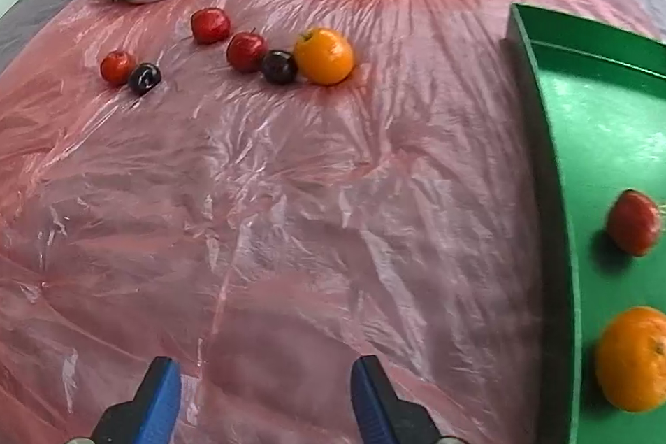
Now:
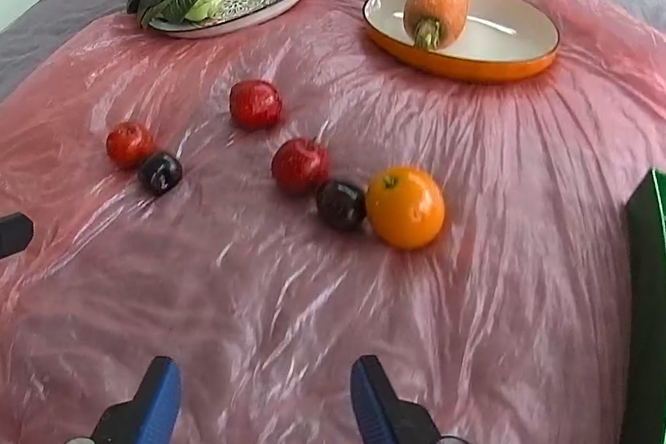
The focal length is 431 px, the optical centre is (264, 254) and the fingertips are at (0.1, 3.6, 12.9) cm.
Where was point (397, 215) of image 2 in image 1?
[318, 58]
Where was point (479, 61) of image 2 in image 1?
out of view
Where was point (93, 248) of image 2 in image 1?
[97, 134]
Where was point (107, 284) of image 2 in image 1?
[110, 151]
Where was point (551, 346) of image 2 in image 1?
[449, 116]
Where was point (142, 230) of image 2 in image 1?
[134, 114]
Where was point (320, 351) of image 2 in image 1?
[275, 148]
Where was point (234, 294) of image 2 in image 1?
[208, 128]
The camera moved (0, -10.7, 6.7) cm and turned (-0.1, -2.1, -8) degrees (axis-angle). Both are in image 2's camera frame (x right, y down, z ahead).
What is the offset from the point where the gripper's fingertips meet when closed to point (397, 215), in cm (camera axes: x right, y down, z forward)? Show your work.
Match in image 1: (318, 58)
Lens distortion: too large to triangulate
Depth by eye: about 19.6 cm
Right of the camera: about 6.3 cm
Down from the camera: about -1.8 cm
From the fingertips = (right, down, depth) - fingertips = (6.3, -1.8, 19.6) - (0.1, 3.6, 12.9) = (6.2, -5.4, 6.7) cm
Between the fingers? no
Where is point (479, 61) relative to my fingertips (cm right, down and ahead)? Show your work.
Match in image 1: out of view, so can't triangulate
Depth by eye: about 25.1 cm
Right of the camera: about 14.9 cm
Down from the camera: about -13.3 cm
From the fingertips = (right, down, depth) - fingertips = (14.9, -13.3, 25.1) - (0.1, 3.6, 12.9) = (14.8, -16.9, 12.2) cm
Between the fingers? no
